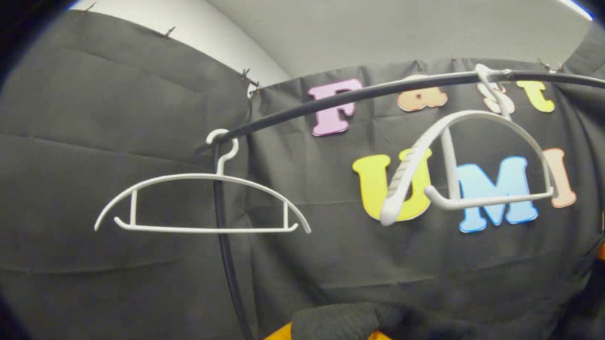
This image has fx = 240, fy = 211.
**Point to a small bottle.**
not in frame

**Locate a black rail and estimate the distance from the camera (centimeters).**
(x=412, y=85), 26 cm

